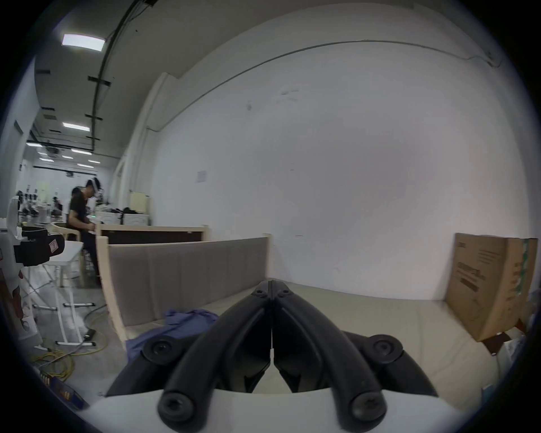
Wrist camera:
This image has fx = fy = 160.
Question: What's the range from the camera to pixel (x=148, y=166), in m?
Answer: 3.360 metres

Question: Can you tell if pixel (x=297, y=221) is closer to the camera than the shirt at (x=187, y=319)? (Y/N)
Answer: N

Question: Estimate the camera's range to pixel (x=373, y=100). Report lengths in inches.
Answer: 36.9 inches

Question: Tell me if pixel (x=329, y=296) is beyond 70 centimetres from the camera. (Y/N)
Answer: Y

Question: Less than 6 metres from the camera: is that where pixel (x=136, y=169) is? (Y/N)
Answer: Y

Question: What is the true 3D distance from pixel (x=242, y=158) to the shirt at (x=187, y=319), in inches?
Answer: 59.4 inches

